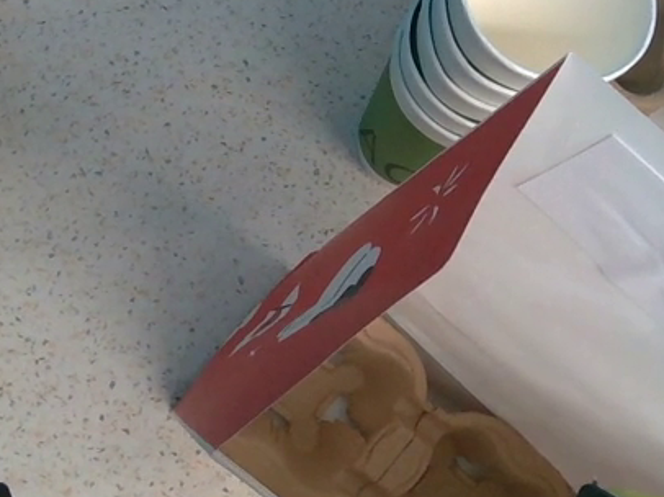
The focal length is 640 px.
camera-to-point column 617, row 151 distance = 15.1 cm
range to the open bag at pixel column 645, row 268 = 17.6 cm
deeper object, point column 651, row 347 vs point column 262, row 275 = Point column 262, row 275
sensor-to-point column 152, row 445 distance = 34.5 cm
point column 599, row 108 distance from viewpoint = 14.5 cm
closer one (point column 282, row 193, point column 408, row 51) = Point column 408, row 51
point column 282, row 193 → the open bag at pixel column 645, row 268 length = 25.3 cm
